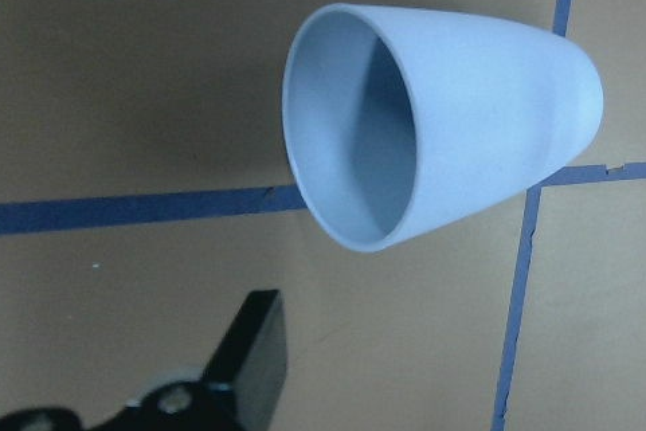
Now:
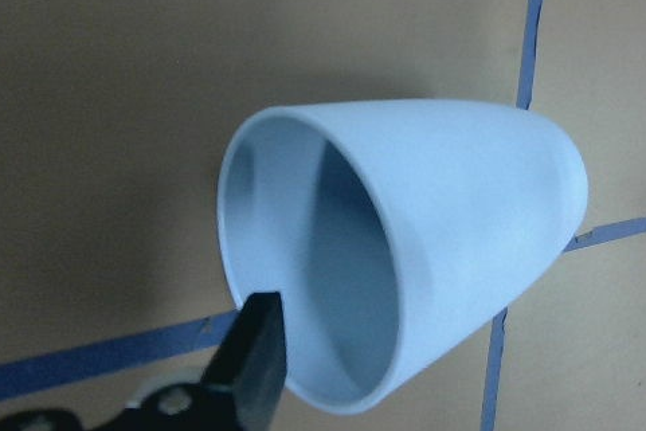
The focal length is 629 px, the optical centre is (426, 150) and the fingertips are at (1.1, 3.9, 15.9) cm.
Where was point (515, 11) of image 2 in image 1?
out of view
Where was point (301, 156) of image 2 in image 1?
[355, 49]
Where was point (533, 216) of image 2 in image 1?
[543, 125]
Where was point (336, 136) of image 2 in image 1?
[383, 31]
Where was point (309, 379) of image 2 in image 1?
[345, 229]
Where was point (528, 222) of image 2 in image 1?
[537, 128]
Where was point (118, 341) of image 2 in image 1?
[201, 194]
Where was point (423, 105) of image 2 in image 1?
[461, 17]
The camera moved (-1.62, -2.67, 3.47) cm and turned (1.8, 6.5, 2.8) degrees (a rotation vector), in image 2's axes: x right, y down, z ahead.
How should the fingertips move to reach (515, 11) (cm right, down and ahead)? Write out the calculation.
In image 1: out of view, so can't triangulate
Depth ≈ 26.3 cm
Right of the camera = (x - centre x) * depth / focal length = (515 - 426) * 26.3 / 629 = 3.7 cm
Down from the camera = (y - centre y) * depth / focal length = (11 - 150) * 26.3 / 629 = -5.8 cm
From the fingertips = (right, down, depth) - fingertips = (3.7, -5.8, 26.3) - (1.1, 3.9, 15.9) = (2.6, -9.7, 10.4) cm
Is that point where the fingertips would close? no
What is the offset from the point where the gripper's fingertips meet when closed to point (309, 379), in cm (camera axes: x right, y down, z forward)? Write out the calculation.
In image 1: (345, 229)
Lens distortion: small
Without the rotation = (345, 229) rotated by (-1.8, -6.5, -2.8) degrees = (275, 257)
Shift in y = 257 - 379 = -122 px
Pixels from centre = 257 - 150 = 107 px
Depth = (focal length * move down - pixels from centre * move ahead) / shift = (629 * (-2.67) - 107 * 3.47) / (-122) = (-1679.43 - 371.29) / (-122) = -2050.72 / (-122) = 16.8 cm
Right of the camera = (x - centre x) * depth / focal length = (309 - 426) * 16.8 / 629 = -3.1 cm
Down from the camera = (y - centre y) * depth / focal length = (379 - 150) * 16.8 / 629 = 6.1 cm
From the fingertips = (right, down, depth) - fingertips = (-3.1, 6.1, 16.8) - (1.1, 3.9, 15.9) = (-4.2, 2.2, 0.9) cm
Is that point where the fingertips would close? no
